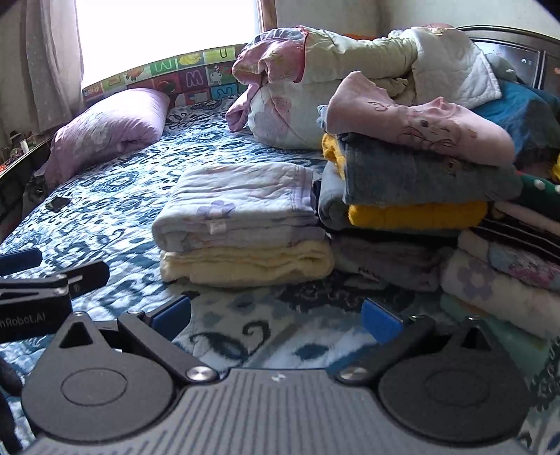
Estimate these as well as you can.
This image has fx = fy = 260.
the spot at (155, 79) to the spot at (422, 46) dist (meters) ... 1.4
the spot at (309, 206) camera distance (meters) ... 0.4
the spot at (195, 66) distance to camera (meters) ... 1.3
